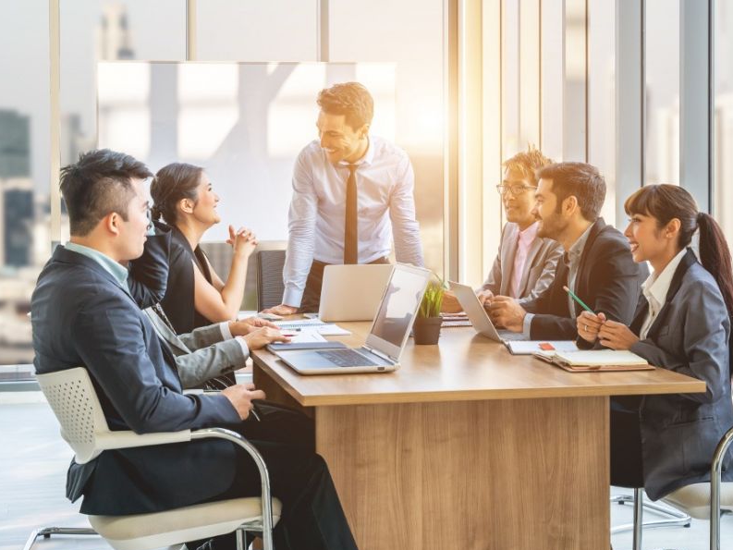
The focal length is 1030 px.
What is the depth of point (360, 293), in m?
4.500
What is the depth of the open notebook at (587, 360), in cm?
293.9
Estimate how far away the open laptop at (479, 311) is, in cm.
381.4
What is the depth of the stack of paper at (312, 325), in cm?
411.7
